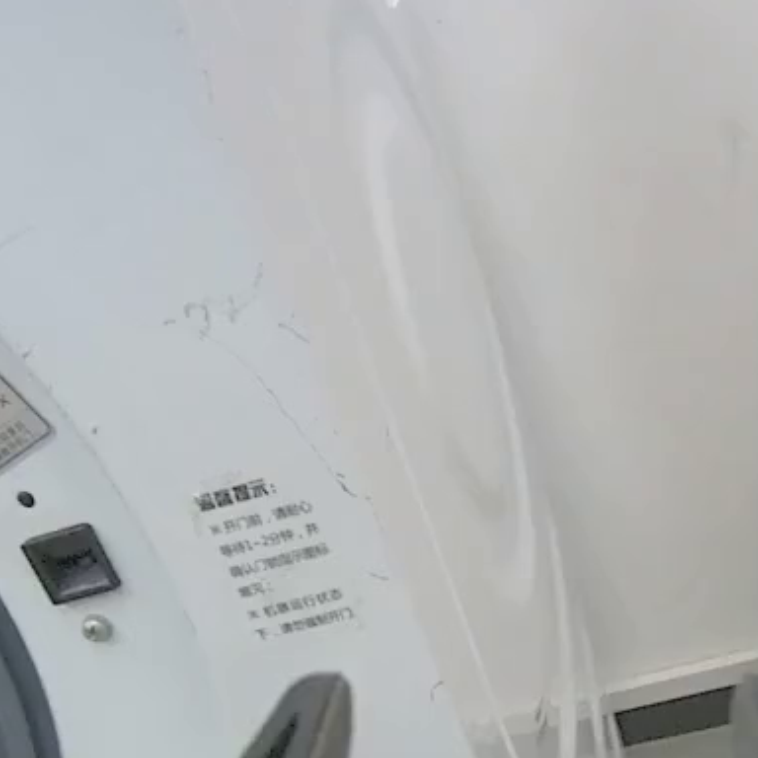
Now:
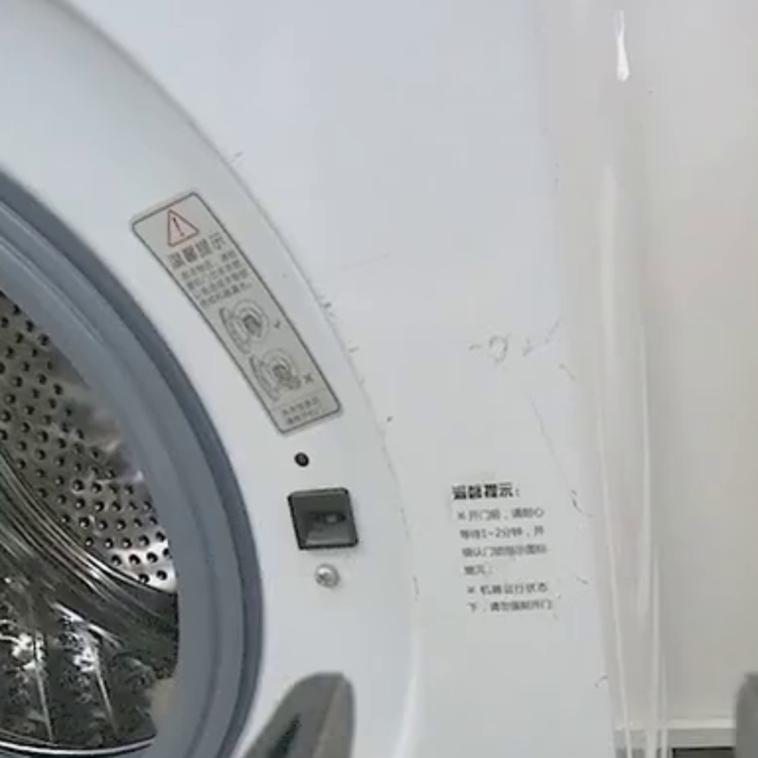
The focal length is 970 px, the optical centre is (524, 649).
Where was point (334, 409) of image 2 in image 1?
[44, 432]
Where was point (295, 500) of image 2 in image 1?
[32, 548]
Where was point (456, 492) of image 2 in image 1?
[202, 502]
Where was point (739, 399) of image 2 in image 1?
[603, 334]
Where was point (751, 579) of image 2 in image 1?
[657, 521]
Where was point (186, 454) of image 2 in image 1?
out of view
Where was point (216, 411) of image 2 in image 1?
out of view
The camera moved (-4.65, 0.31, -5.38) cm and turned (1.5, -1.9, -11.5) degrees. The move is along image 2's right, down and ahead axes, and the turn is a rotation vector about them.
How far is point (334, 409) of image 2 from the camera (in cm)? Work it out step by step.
In image 1: (44, 432)
Lens distortion: small
Without the rotation = (44, 432) rotated by (-1.5, 1.9, 11.5) degrees = (135, 375)
Disparity in x = 135 - 334 = -199 px
Pixels from centre = 135 - 524 = -389 px
Depth = (focal length * move right - pixels from centre * move ahead) / disparity = (970 * (-4.65) - (-389) * (-5.38)) / (-199) = (-4510.5 - 2092.82) / (-199) = -6603.32 / (-199) = 33.2 cm
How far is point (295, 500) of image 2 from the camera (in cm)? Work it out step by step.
In image 1: (32, 548)
Lens distortion: small
Without the rotation = (32, 548) rotated by (-1.5, 1.9, 11.5) degrees = (100, 484)
Disparity in x = 100 - 295 = -195 px
Pixels from centre = 100 - 524 = -424 px
Depth = (focal length * move right - pixels from centre * move ahead) / disparity = (970 * (-4.65) - (-424) * (-5.38)) / (-195) = (-4510.5 - 2281.12) / (-195) = -6791.62 / (-195) = 34.8 cm
